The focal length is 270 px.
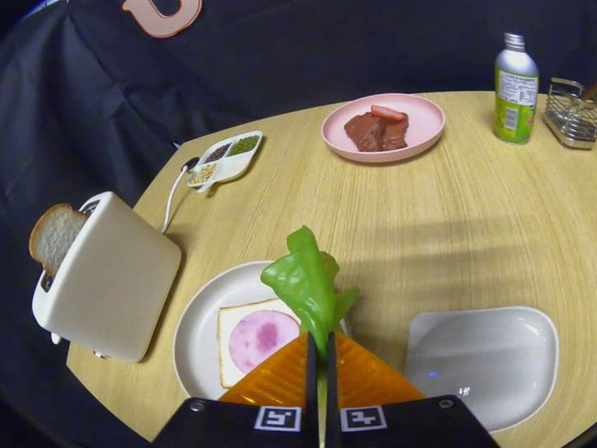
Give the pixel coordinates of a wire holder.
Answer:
[575,116]

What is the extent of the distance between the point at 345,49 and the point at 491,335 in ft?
2.164

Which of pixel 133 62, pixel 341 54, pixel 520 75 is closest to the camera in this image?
pixel 520 75

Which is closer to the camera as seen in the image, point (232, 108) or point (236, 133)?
point (236, 133)

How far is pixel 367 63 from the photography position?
1.662 feet

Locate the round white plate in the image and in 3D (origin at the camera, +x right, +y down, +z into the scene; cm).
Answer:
(196, 331), at (-12.3, 14.3, 28.0)

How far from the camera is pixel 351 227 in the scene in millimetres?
316

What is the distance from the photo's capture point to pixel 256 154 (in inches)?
20.91

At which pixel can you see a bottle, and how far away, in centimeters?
[515, 91], 20.9 centimeters

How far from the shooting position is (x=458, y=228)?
255mm

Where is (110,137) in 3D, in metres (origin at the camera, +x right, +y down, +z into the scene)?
(-0.740, -0.381, 0.814)

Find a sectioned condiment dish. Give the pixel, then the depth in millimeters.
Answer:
(225, 157), 537 millimeters

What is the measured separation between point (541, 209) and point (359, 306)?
0.245 m

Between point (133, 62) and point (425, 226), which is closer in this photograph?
point (425, 226)

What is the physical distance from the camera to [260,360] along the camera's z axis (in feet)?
0.697

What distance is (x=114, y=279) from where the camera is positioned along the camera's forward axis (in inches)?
10.67

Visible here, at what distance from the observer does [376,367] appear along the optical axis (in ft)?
0.326

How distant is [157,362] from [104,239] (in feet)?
0.658

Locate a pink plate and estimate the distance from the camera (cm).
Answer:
[419,124], 38.6 cm

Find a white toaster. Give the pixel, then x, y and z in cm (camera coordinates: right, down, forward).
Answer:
(114,281), at (-22.9, 7.9, 27.0)

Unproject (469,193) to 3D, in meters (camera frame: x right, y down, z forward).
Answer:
(0.202, -0.043, 0.275)

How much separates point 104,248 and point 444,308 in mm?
373

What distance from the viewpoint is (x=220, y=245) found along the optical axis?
0.391 m
